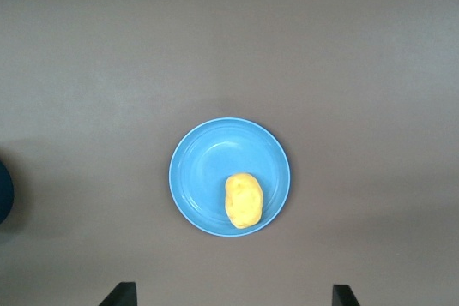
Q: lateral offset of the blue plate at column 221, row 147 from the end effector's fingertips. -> It comes to 49 mm to the left.
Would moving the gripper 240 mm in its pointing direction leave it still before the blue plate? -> Yes.
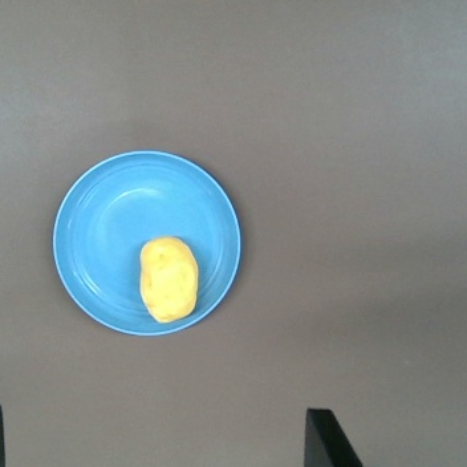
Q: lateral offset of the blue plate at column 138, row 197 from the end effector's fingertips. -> It comes to 44 mm to the left.
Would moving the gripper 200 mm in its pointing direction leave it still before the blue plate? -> Yes.
